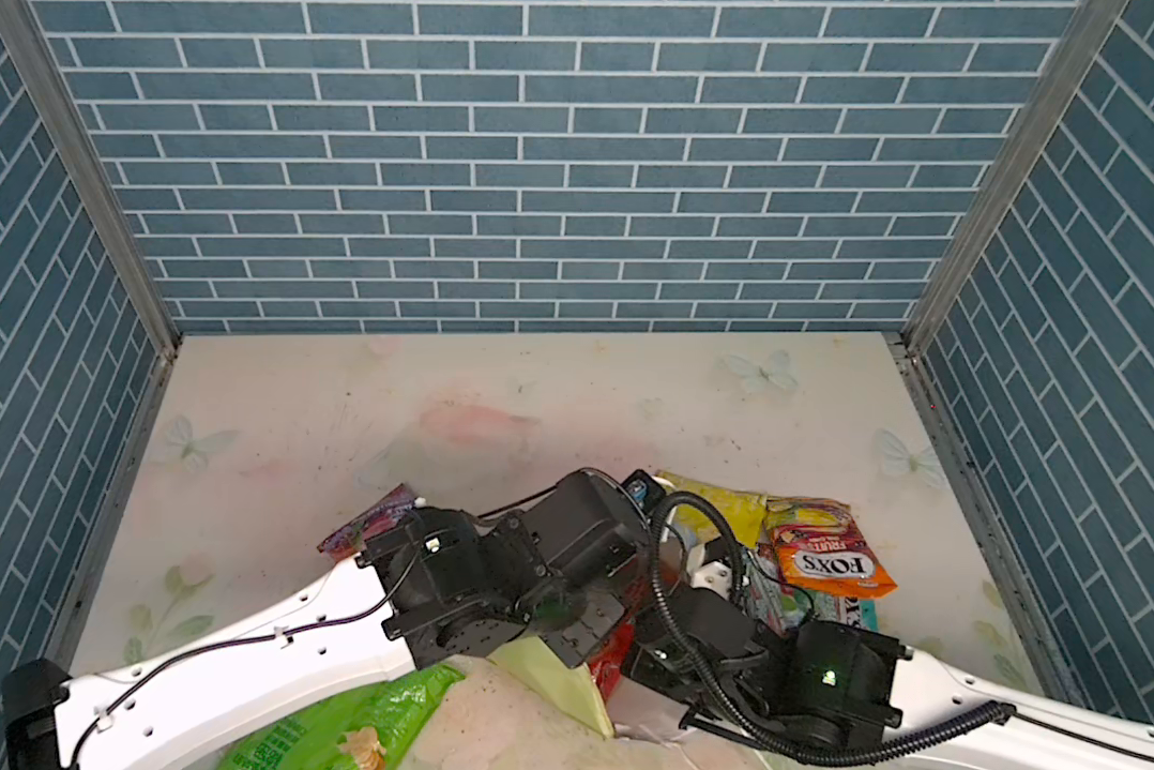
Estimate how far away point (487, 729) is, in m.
0.85
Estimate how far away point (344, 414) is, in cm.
114.4
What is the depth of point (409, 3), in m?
0.88
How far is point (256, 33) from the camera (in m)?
0.91
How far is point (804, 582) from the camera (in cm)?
92.1
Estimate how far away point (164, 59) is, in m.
0.93
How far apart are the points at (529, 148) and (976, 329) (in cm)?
69.6
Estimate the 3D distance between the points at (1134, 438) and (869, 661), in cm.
55.9
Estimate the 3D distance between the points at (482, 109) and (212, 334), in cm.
58.4
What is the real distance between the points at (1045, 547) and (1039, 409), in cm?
17.3
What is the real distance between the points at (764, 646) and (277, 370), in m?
0.87
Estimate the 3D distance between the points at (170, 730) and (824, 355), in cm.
107.6
